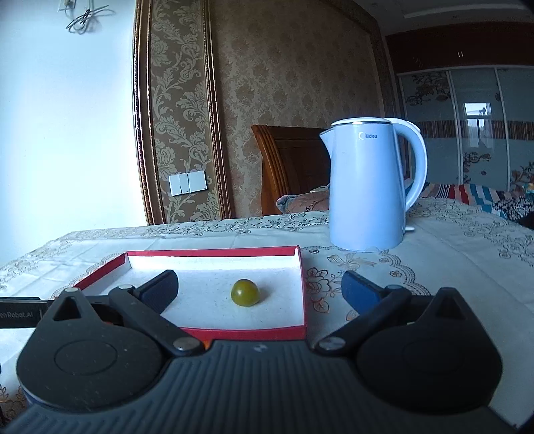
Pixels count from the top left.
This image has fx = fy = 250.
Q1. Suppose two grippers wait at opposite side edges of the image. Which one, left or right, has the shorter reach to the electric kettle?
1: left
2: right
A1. 2

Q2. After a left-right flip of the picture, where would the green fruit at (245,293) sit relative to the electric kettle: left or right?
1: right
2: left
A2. 1

